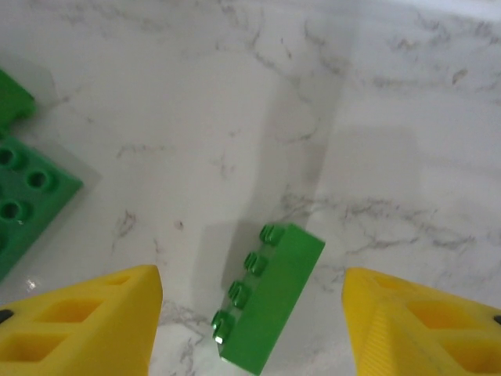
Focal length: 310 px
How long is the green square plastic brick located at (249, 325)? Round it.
It's about 0.06 metres long.
